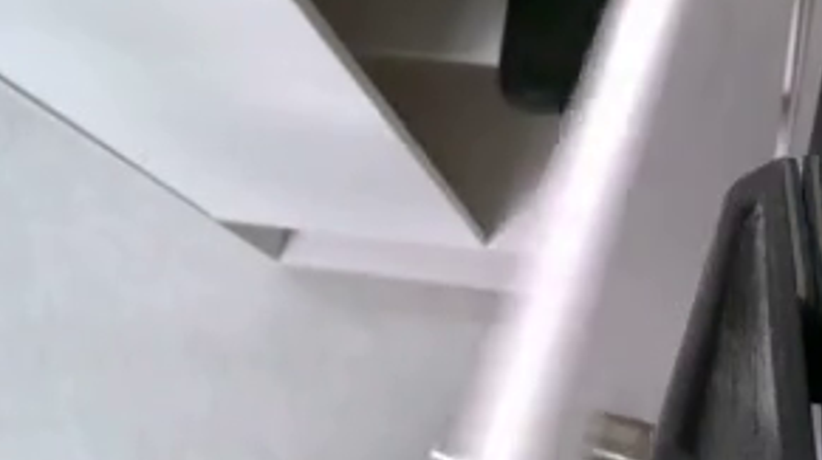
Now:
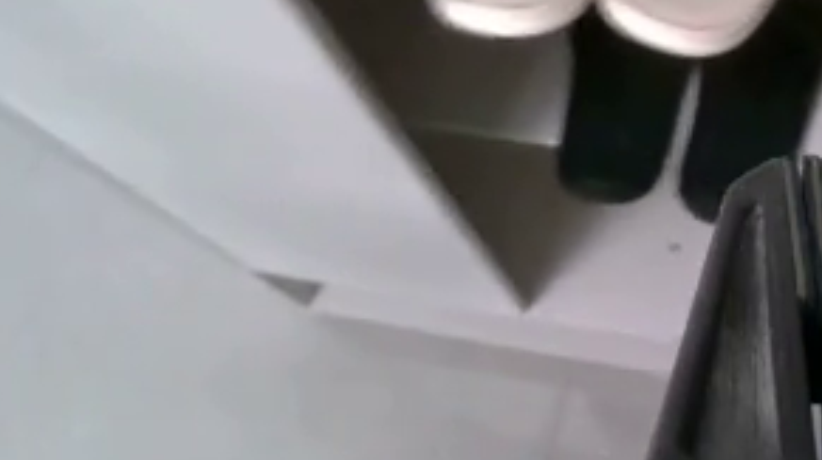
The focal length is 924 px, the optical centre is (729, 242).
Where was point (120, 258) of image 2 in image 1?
[88, 215]
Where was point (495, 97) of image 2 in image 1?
[438, 19]
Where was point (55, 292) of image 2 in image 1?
[25, 251]
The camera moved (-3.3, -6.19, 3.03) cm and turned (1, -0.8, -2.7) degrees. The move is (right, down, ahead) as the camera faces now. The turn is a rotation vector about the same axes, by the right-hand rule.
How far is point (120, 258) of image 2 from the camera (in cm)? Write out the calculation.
In image 1: (88, 215)
Lens distortion: small
With the camera's turn undone = (88, 215) rotated by (-1, 0.8, 2.7) degrees = (109, 202)
Shift in y = 202 - 258 = -56 px
Pixels from centre = 202 - 242 = -40 px
Depth = (focal length * move down - pixels from centre * move ahead) / shift = (924 * (-6.19) - (-40) * 3.03) / (-56) = (-5719.56 - (-121.2)) / (-56) = -5598.36 / (-56) = 100.0 cm
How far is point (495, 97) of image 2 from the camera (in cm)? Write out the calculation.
In image 1: (438, 19)
Lens distortion: small
With the camera's turn undone = (438, 19) rotated by (-1, 0.8, 2.7) degrees = (464, 24)
Shift in y = 24 - 97 = -73 px
Pixels from centre = 24 - 242 = -218 px
Depth = (focal length * move down - pixels from centre * move ahead) / shift = (924 * (-6.19) - (-218) * 3.03) / (-73) = (-5719.56 - (-660.54)) / (-73) = -5059.02 / (-73) = 69.3 cm
